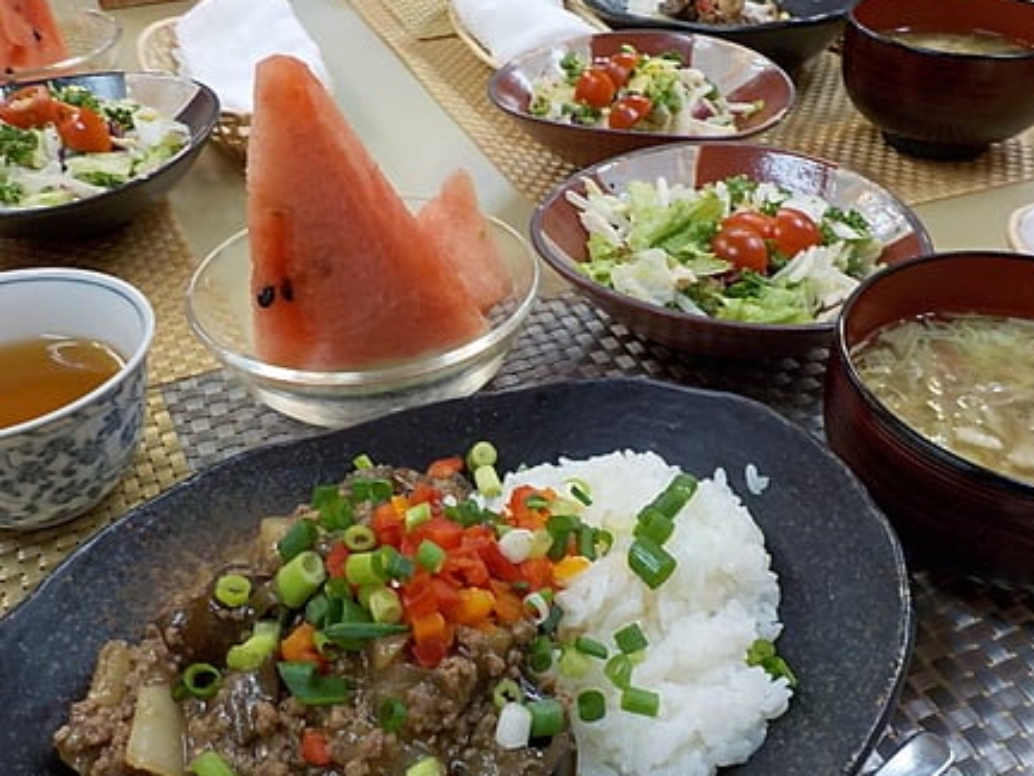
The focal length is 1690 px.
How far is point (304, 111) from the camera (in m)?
0.597
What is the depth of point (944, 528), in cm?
53.2
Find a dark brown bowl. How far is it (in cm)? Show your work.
Pixel: (698, 173)
Endpoints: (536, 244), (922, 225)
Size in the image = sqrt((922 - 536)^2 + (244 - 225)^2) = 386 px
True size ≈ 15.4 cm
Depth = focal length * true size / size in the image = 1690 * 15.4 / 386 = 67.4 cm
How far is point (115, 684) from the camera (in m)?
0.493
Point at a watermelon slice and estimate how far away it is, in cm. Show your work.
Pixel: (337, 242)
Endpoints: (259, 65), (392, 359)
Size in the image = sqrt((392 - 259)^2 + (359 - 65)^2) = 323 px
True size ≈ 11.5 cm
Depth = focal length * true size / size in the image = 1690 * 11.5 / 323 = 60.2 cm
